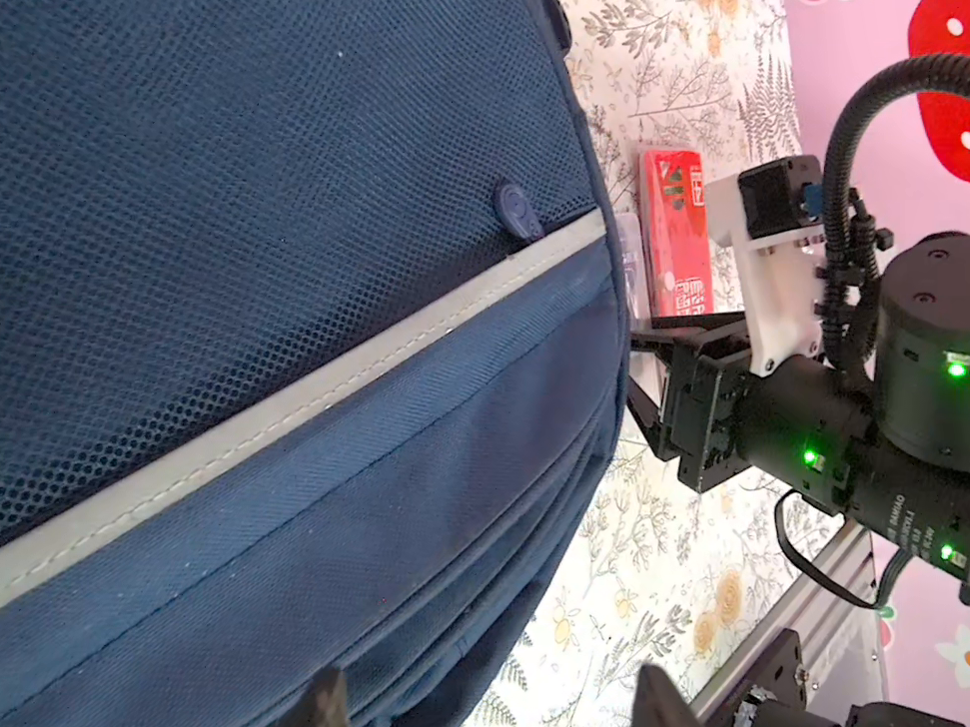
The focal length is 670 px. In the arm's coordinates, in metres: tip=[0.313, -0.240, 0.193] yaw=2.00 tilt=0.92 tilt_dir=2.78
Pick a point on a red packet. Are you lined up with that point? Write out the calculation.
Red packet: pixel (672, 169)
Going straight down, the gripper lands at: (245, 592)
Gap right in the image ≈ 0.329 m
Gap up in the image ≈ 0.192 m
Image right, in the arm's axes = (cos(yaw), sin(yaw)) = (cos(2.00), sin(2.00)) = (-0.416, 0.909)
Image up, in the arm's axes = (-sin(yaw), cos(yaw)) = (-0.909, -0.416)
Move = gap right × image right + gap up × image up = 0.329 × (-0.416, 0.909) + 0.192 × (-0.909, -0.416) = (-0.311, 0.219) m
Goal = tip + move = (0.313, -0.240) + (-0.311, 0.219) = (0.002, -0.021) m
Distance to move = √((-0.311)² + 0.219²) = 0.380 m
Lined up (within 0.02 m)? 0.380 ≥ 0.02, so no
